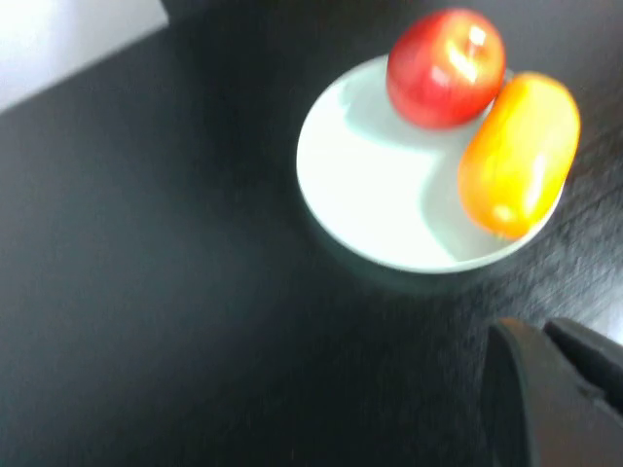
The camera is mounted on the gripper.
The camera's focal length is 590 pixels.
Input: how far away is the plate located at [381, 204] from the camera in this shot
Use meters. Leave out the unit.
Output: 0.419
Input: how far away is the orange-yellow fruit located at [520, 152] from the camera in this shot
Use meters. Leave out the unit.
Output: 0.365
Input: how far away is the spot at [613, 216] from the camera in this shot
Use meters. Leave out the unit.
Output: 0.383
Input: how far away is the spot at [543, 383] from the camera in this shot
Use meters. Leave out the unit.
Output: 0.084
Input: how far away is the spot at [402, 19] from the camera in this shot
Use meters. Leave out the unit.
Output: 0.500
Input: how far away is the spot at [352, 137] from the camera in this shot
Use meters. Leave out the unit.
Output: 0.447
